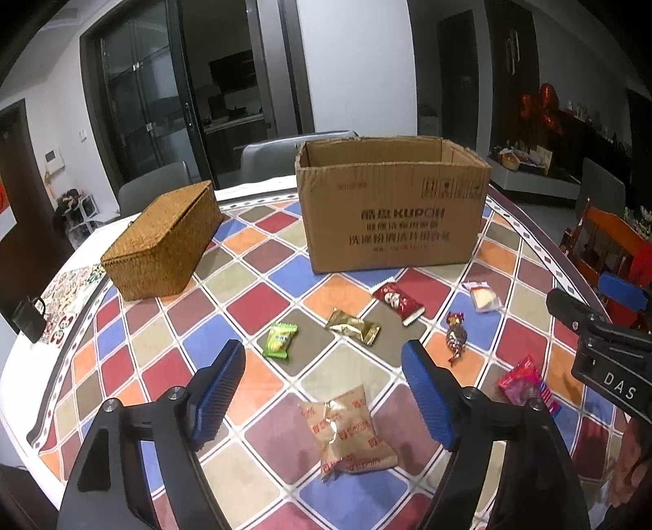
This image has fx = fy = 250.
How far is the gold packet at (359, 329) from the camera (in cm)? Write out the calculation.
Physical span ≈ 5.6 cm
Edges: (330, 317), (376, 336)
Apparent span = sqrt((376 - 330)^2 + (336 - 317)^2) = 50 px
Distance from the camera = focal length * physical span / apparent span = 250 * 5.6 / 50 = 28.0 cm
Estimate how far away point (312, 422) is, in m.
0.18
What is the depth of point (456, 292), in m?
0.29
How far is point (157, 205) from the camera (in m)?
0.43
